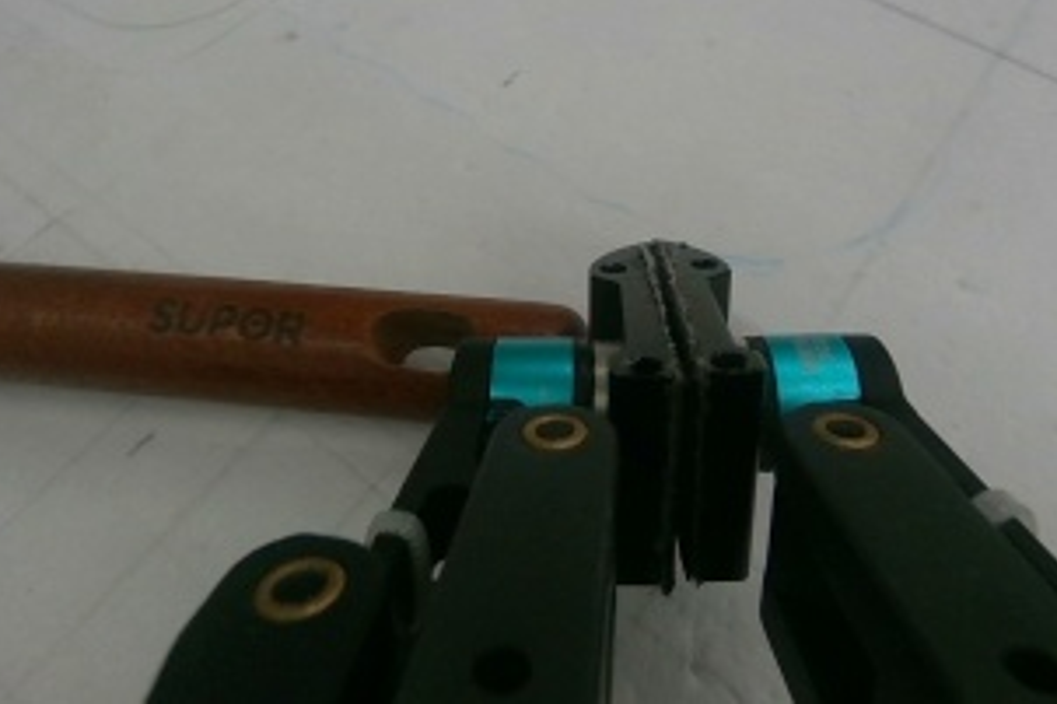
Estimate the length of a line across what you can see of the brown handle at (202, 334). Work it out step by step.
Physical span ≈ 1.7 cm
Edges: (198, 393), (207, 278)
Span in the image = √((207 − 198)² + (393 − 278)²) = 115 px
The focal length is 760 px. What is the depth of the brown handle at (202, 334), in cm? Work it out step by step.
Depth = focal length × physical span ÷ span in the image = 760 × 1.7 ÷ 115 = 11.2 cm
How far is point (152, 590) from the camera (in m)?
0.103
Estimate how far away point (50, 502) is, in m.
0.109
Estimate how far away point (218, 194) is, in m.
0.134
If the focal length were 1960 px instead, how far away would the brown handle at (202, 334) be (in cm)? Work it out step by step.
Depth = focal length × physical span ÷ span in the image = 1960 × 1.7 ÷ 115 = 29.0 cm
